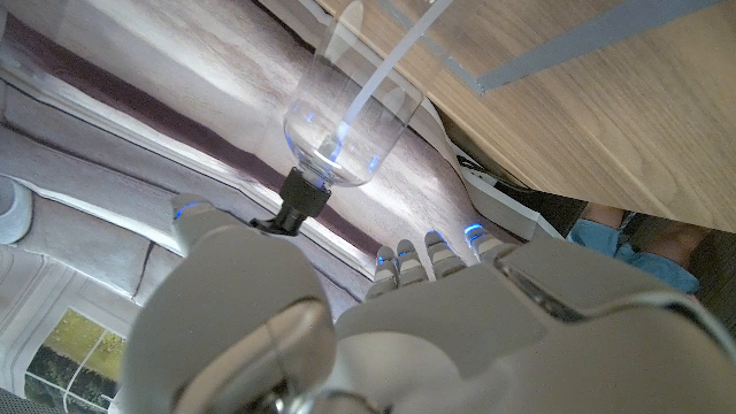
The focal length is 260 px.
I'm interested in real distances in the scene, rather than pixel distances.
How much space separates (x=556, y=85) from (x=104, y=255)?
0.68m

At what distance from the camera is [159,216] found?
41.9 cm

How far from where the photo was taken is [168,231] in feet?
1.44

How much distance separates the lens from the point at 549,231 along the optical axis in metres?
0.50

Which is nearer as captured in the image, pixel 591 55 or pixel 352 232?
pixel 591 55

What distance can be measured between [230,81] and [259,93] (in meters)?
0.04

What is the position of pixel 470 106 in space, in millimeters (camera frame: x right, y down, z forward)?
(134, -124, 318)

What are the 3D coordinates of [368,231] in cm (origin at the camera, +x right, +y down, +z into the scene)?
(0.9, 2.6, 42.7)

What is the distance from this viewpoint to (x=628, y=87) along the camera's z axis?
0.520ft

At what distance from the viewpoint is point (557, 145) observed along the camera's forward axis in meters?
0.27

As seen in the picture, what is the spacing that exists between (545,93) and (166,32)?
1.342 ft

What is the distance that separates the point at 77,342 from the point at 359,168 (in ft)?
2.20

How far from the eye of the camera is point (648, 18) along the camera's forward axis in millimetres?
122

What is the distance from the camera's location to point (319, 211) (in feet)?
0.57

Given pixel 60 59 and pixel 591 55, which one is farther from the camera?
pixel 60 59

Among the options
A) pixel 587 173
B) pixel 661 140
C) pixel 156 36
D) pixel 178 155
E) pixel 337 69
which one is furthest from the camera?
pixel 178 155

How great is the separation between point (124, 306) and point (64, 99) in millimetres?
363

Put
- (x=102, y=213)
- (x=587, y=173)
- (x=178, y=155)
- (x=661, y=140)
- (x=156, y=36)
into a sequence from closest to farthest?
(x=661, y=140), (x=587, y=173), (x=156, y=36), (x=178, y=155), (x=102, y=213)

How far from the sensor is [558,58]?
0.564ft

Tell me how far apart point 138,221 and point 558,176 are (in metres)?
0.63

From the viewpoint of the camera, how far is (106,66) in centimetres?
31.2

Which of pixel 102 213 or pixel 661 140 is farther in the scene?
pixel 102 213

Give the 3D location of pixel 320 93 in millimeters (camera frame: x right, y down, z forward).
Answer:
(-24, -63, 146)
